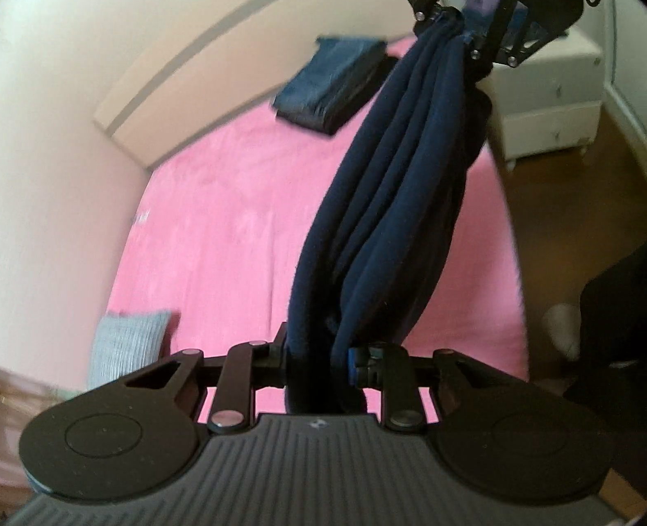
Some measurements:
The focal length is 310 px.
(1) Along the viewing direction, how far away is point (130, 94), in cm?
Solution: 102.4 cm
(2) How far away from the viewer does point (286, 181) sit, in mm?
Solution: 805 mm
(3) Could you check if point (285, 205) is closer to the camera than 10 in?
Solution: nope
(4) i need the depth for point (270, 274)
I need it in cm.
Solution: 70.2 cm
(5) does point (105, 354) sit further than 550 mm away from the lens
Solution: yep
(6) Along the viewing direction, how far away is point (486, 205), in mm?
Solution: 481 mm
